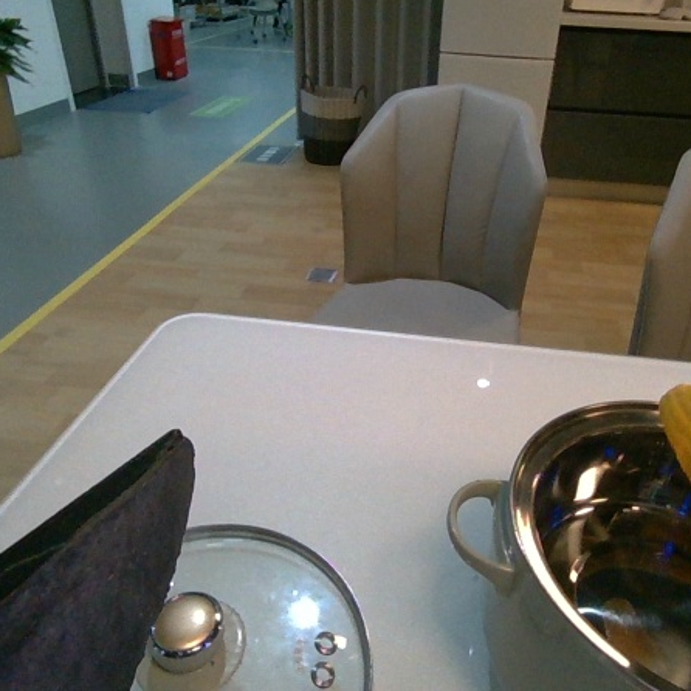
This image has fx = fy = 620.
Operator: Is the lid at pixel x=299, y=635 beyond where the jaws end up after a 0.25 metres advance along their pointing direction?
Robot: No
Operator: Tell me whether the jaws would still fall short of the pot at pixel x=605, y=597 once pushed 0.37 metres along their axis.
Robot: No
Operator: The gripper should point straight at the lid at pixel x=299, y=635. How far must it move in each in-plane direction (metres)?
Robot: Go 0.073 metres to the left and 0.342 metres down.
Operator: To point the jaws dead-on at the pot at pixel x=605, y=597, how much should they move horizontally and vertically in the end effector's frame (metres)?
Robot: Needs 0.143 metres to the right and 0.310 metres down to point at the pot at pixel x=605, y=597.
